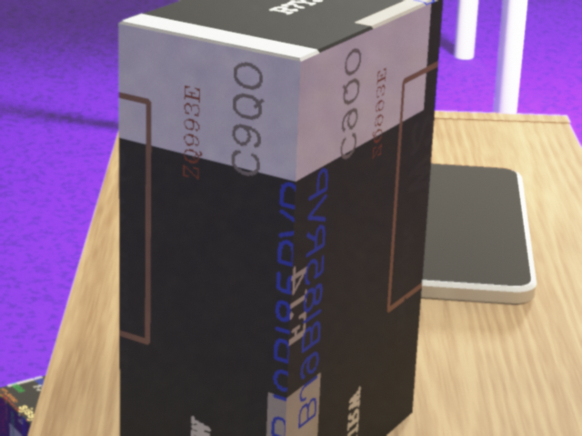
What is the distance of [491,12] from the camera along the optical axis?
256.5 cm

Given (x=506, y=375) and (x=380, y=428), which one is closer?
(x=380, y=428)

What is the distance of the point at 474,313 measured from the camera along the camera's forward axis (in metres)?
0.641

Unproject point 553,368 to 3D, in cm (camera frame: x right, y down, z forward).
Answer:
(9.7, 5.6, 60.0)

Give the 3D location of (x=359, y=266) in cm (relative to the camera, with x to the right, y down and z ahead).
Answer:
(2.1, 1.5, 49.9)

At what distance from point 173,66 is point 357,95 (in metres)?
0.054

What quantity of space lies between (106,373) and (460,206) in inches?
8.25

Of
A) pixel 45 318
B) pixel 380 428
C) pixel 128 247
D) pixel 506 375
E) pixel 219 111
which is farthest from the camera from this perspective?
pixel 45 318

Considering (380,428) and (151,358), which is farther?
(380,428)

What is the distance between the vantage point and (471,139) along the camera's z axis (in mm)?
835

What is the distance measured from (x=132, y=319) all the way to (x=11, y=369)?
92.1cm

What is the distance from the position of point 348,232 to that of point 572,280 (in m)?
0.214

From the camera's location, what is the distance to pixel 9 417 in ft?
3.350

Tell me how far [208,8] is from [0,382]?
0.937m

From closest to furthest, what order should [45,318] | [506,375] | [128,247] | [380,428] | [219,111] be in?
1. [219,111]
2. [128,247]
3. [380,428]
4. [506,375]
5. [45,318]

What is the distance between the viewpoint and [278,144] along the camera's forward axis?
44.9cm

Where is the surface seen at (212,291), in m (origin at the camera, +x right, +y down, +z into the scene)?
(-0.023, 0.022, 0.478)

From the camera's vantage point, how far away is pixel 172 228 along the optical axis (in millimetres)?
478

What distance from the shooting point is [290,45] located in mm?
448

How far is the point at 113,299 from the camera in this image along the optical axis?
64.1 cm

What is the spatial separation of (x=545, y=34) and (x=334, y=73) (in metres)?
2.050

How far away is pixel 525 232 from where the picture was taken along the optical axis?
70.0 cm
